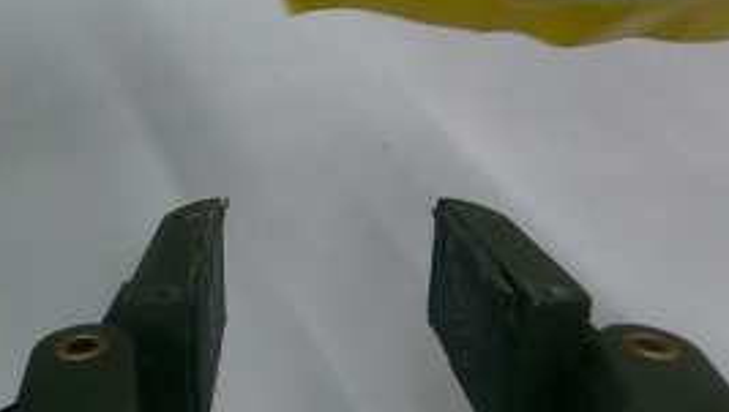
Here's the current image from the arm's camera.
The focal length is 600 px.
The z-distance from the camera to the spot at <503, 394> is 7.7 centimeters.
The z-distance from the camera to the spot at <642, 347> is 7.2 centimeters.
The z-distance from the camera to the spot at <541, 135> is 22.1 centimeters.
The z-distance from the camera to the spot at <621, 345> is 7.1 centimeters.
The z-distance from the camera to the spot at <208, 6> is 28.5 centimeters.
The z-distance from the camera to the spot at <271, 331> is 18.0 centimeters.
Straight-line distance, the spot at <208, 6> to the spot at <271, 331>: 17.9 centimeters.
